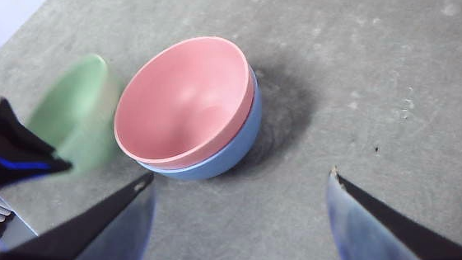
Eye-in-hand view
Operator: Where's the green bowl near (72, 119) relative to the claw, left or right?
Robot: It's left for the green bowl near (72, 119).
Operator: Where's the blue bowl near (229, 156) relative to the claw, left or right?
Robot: It's left for the blue bowl near (229, 156).
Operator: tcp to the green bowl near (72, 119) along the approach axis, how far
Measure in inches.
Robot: Around 12.5 in to go.
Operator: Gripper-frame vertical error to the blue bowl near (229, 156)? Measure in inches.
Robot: In the tool frame, the vertical correction needed to align with the blue bowl near (229, 156) is 3.2 in down.
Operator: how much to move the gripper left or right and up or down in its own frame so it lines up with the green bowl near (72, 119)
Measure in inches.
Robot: Move 8.4 in to the left and 4.3 in down.
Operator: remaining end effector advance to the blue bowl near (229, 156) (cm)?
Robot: About 16.8 cm.
